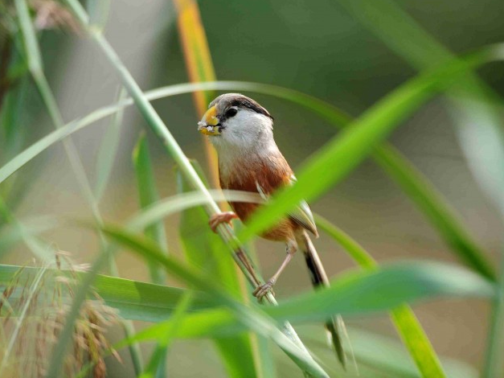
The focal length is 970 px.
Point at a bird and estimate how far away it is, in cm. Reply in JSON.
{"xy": [262, 178], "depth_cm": 51.9}
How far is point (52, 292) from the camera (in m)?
0.462
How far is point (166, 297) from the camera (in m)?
0.441
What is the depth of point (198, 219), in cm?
50.5
